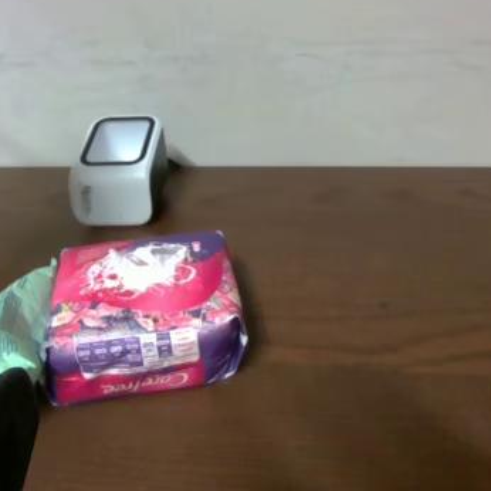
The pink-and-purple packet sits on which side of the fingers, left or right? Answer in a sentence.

It's left for the pink-and-purple packet.

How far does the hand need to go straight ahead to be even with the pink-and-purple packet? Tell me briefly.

Something like 15.9 centimetres.

